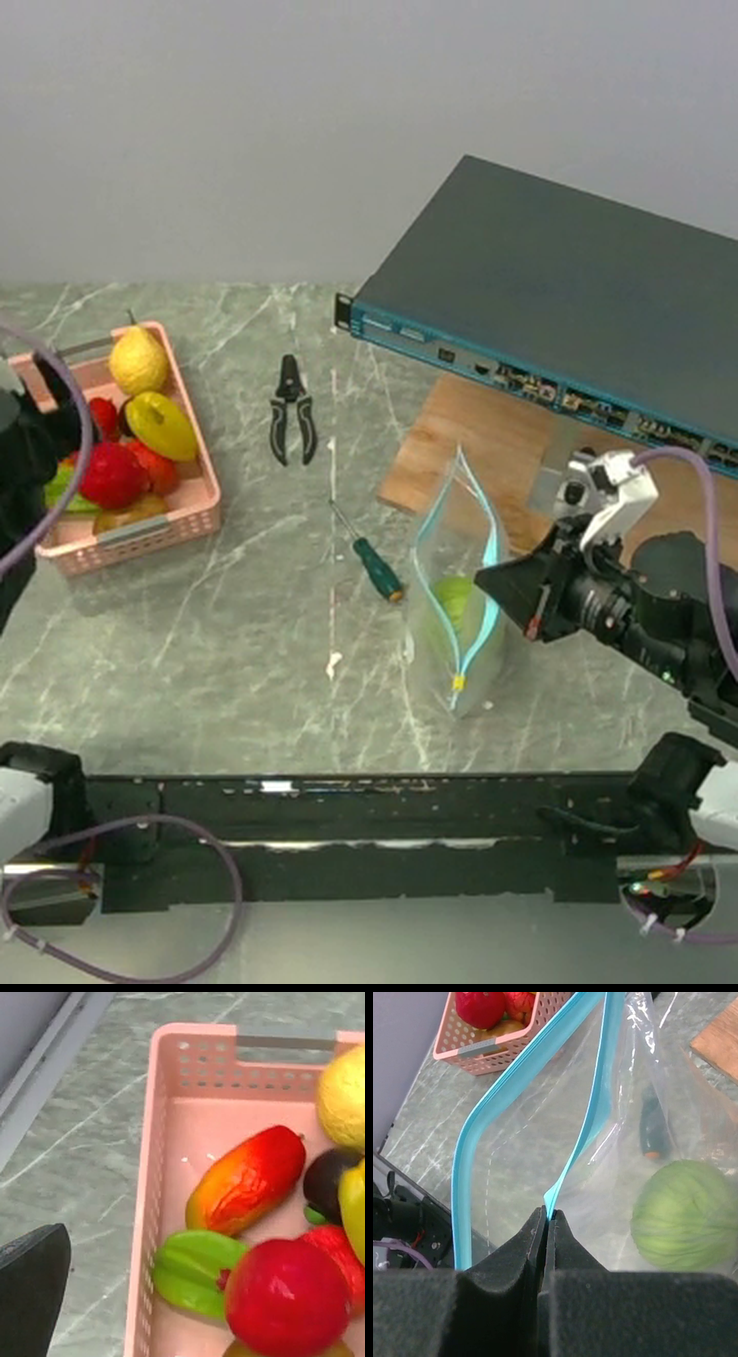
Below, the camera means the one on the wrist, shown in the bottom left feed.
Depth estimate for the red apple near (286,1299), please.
31.0 centimeters.

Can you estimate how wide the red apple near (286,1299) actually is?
7.2 centimeters.

